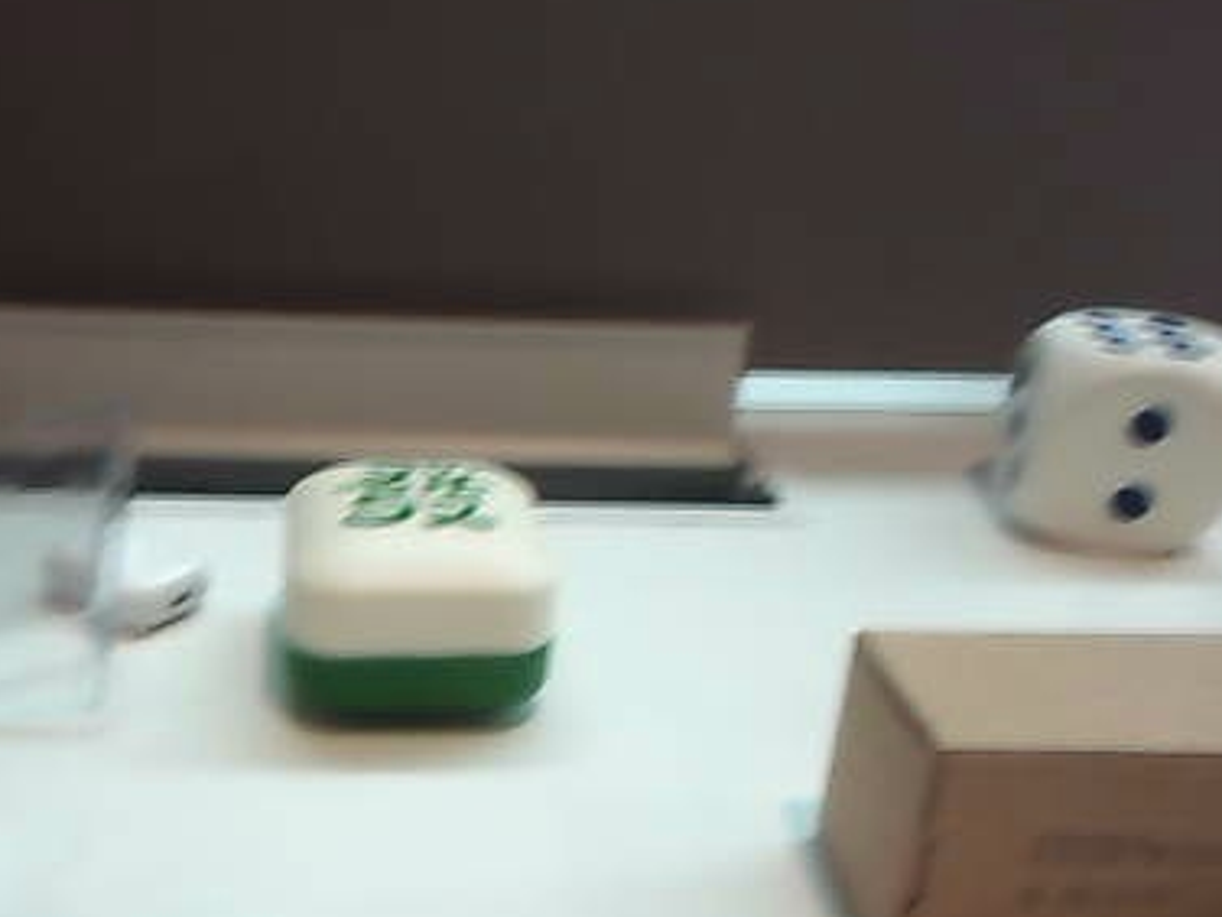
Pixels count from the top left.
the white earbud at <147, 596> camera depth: 0.527 metres
